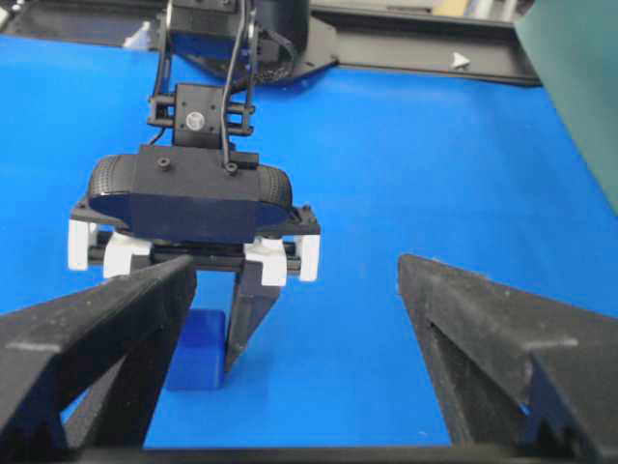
### The cube is how far from the camera?
about 38.1 cm

